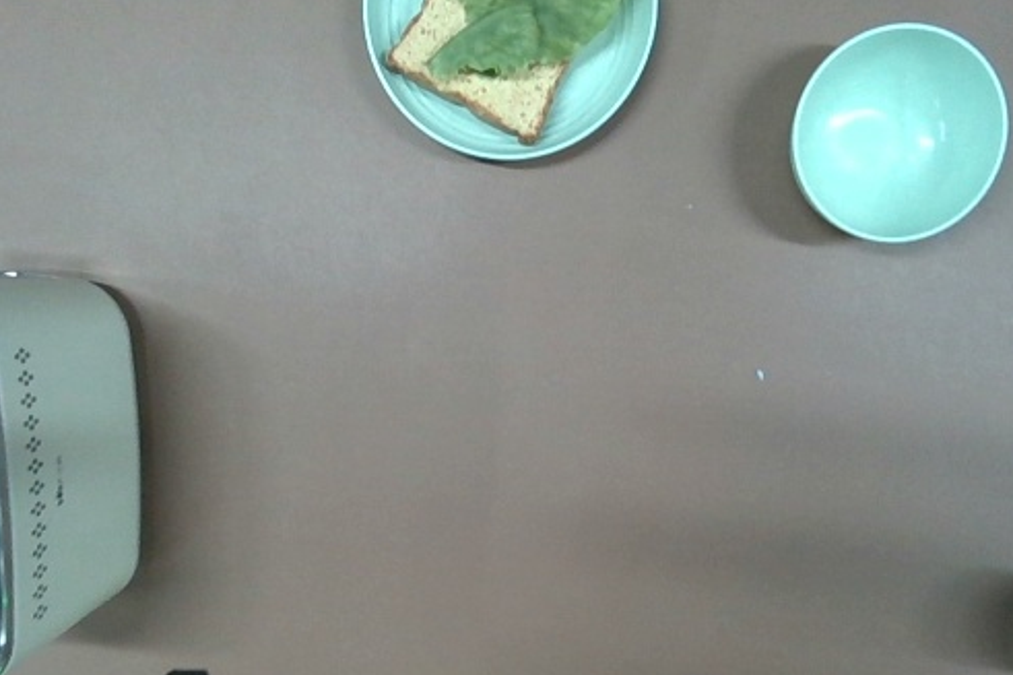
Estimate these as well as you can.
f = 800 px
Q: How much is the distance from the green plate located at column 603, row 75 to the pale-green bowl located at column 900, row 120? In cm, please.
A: about 20.5 cm
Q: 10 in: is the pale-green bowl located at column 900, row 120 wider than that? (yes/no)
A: no
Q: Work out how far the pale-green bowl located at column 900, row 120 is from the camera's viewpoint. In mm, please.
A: about 541 mm
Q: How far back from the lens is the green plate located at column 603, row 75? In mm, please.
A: about 553 mm
